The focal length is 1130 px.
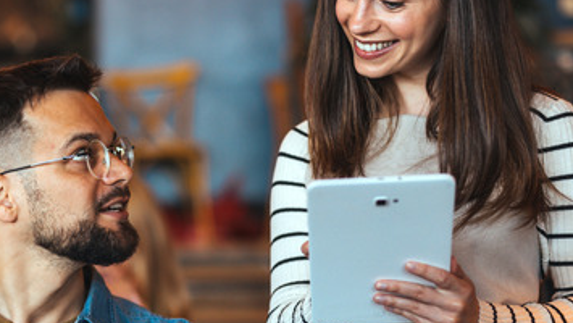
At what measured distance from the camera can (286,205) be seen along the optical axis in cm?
195

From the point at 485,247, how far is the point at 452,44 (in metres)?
0.34

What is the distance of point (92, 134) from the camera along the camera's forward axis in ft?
7.21

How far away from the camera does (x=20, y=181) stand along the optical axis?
7.07 ft

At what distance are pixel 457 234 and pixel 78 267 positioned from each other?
72 cm

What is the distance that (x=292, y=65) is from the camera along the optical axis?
26.3ft

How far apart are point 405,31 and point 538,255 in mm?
434

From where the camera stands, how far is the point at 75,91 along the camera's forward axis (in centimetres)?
227

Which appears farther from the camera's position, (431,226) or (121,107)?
(121,107)

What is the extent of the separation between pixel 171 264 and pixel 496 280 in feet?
6.63

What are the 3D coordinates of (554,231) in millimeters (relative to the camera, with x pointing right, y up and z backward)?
(437, -116, -1873)

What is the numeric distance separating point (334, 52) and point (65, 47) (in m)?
8.92

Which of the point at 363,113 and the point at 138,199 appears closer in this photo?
the point at 363,113

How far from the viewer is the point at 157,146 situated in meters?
8.22

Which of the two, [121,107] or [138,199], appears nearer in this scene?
[138,199]

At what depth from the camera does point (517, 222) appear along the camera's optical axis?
1.87m

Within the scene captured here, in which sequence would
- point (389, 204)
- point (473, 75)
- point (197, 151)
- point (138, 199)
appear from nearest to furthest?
point (389, 204) → point (473, 75) → point (138, 199) → point (197, 151)

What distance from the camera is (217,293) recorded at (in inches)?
283

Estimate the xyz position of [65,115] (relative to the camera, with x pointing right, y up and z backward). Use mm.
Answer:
(-434, 91, -2207)

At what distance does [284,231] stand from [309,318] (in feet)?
0.60

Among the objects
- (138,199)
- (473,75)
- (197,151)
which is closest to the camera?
(473,75)

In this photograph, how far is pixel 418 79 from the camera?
6.57 ft

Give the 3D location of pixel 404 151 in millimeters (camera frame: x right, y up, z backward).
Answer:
(202, 17, -1961)
